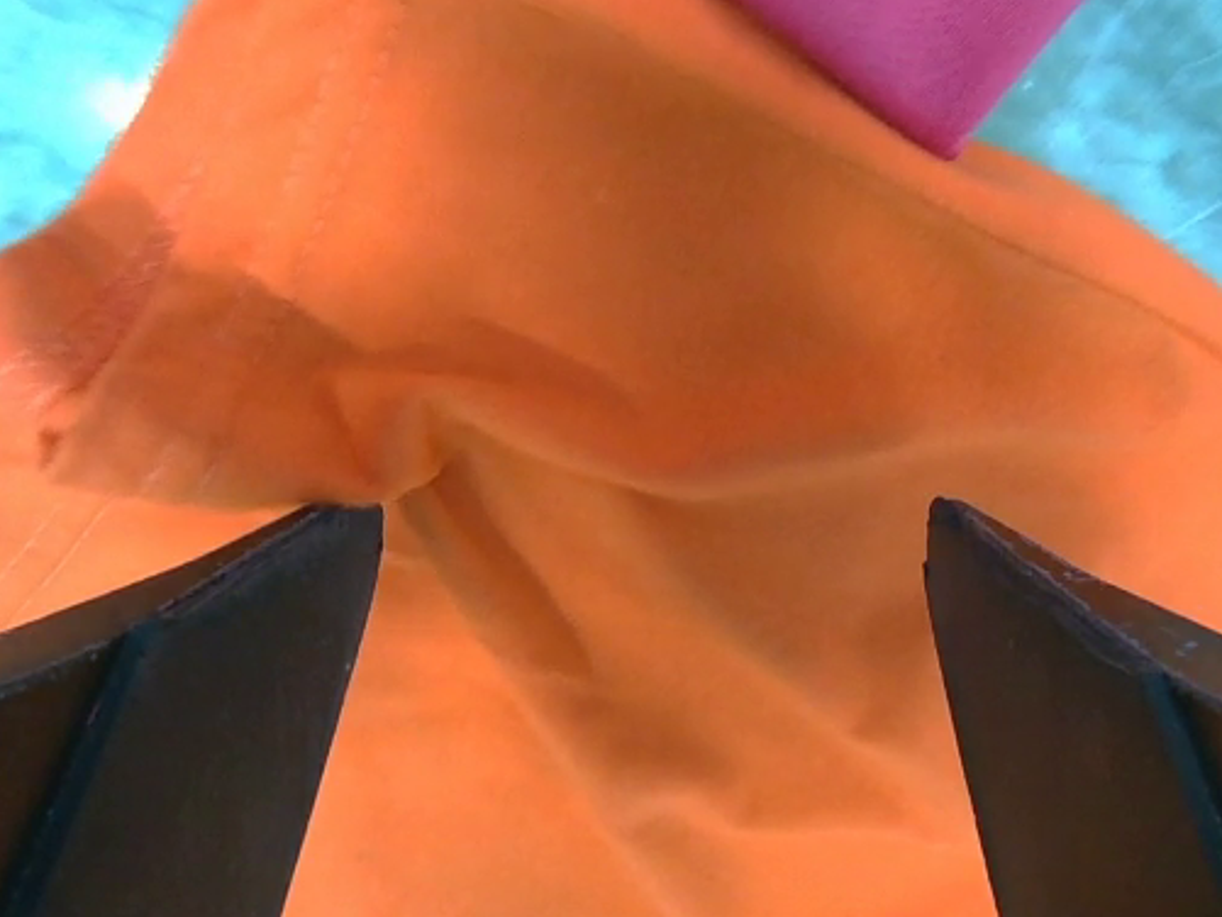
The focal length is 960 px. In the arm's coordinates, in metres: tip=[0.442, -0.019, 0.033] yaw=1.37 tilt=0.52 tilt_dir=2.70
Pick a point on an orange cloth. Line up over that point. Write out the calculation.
Orange cloth: pixel (471, 230)
Going straight down, the gripper lands at: (643, 485)
Offset right in the image ~ -0.025 m
Offset up in the image ~ 0.042 m
Image right, in the arm's axes = (cos(yaw), sin(yaw)) = (cos(1.37), sin(1.37)) = (0.199, 0.980)
Image up, in the arm's axes = (-sin(yaw), cos(yaw)) = (-0.980, 0.199)
Move = offset right * image right + offset up * image up = -0.025 * (0.199, 0.980) + 0.042 * (-0.980, 0.199) = (-0.046, -0.016) m
New position = tip + move = (0.442, -0.019) + (-0.046, -0.016) = (0.396, -0.035) m
Distance to move = sqrt((-0.046)**2 + (-0.016)**2) = 0.049 m
Lined up already (within 0.02 m)? 0.049 >= 0.02, so no
